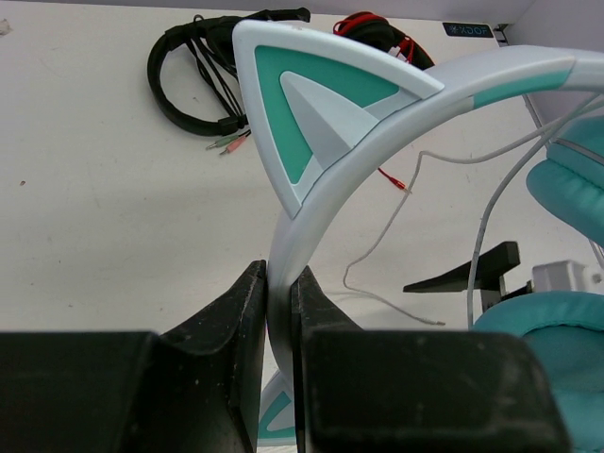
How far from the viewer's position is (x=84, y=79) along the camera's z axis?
1.613ft

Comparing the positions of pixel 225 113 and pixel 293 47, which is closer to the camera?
pixel 293 47

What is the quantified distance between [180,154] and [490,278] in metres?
0.39

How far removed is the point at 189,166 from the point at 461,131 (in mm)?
444

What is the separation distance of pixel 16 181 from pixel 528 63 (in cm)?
51.3

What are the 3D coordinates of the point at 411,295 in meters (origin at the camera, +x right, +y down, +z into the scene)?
(0.156, 0.088, 0.496)

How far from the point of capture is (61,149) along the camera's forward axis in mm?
454

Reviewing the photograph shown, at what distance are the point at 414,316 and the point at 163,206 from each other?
0.35 m

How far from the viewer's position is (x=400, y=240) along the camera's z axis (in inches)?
20.47

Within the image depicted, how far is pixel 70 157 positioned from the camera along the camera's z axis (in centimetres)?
45.4

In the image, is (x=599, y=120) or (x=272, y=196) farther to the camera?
(x=272, y=196)

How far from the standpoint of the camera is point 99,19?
20.74 inches

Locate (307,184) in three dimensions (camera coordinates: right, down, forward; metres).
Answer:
(0.004, -0.013, 0.107)

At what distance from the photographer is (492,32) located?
722 mm

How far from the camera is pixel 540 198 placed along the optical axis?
12.9cm

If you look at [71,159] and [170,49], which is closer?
[71,159]

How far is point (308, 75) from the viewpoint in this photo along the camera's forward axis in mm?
95
